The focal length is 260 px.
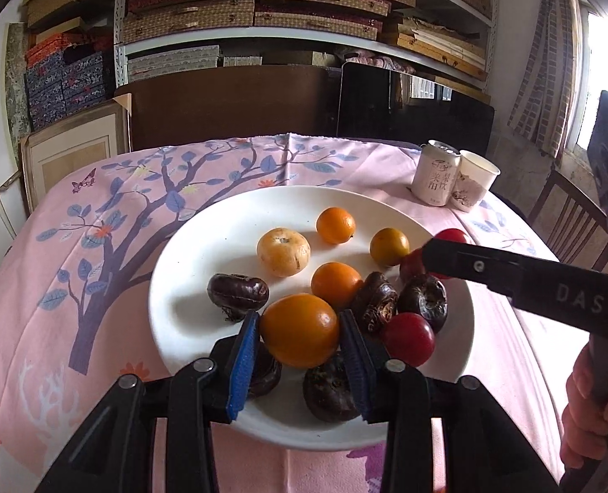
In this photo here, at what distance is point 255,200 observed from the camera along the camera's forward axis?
265mm

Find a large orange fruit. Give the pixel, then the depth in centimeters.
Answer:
(300, 330), 10.6 centimeters

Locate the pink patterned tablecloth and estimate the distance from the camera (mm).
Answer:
[93, 238], 233 mm

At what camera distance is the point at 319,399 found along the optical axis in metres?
0.119

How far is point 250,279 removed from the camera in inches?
6.57

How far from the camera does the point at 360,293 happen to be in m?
0.167

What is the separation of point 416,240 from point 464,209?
0.186m

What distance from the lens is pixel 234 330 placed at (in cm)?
17.1

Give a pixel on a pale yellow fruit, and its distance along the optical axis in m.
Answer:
(283,251), 0.196 m

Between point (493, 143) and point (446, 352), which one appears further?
point (493, 143)

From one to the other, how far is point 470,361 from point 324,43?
49.58 inches

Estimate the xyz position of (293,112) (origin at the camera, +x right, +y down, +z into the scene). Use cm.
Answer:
(-4.1, -56.0, 96.7)

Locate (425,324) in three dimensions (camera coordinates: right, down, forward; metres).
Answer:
(0.078, 0.049, 0.145)

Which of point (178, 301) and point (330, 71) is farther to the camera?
point (330, 71)

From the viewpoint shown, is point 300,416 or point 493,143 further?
point 493,143

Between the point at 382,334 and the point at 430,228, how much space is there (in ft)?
0.680

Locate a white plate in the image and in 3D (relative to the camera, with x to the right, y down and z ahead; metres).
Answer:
(202, 247), at (-0.090, 0.000, 0.215)

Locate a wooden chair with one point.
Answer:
(569, 226)

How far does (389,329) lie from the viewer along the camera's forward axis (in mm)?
149

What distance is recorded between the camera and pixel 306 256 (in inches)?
8.06

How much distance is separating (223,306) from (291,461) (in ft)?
0.362

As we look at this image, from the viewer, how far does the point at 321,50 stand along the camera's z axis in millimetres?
936
